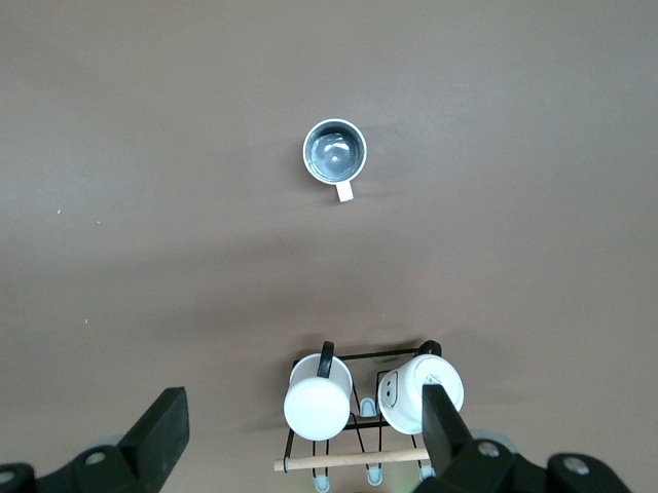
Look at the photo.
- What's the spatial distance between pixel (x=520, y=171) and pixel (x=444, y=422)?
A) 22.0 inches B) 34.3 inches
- A
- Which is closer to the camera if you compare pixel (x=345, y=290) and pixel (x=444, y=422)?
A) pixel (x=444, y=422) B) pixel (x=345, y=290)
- A
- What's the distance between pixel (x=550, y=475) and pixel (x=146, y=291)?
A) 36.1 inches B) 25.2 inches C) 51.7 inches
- B
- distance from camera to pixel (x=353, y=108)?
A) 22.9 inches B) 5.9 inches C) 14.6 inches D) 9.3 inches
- A
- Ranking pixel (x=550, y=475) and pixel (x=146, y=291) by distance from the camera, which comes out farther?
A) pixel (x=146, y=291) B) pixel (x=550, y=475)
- A
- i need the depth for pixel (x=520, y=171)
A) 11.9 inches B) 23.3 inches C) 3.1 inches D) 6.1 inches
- B
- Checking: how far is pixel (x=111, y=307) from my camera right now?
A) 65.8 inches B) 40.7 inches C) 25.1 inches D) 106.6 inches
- C
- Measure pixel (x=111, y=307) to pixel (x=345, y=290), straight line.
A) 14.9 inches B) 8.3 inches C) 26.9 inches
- A
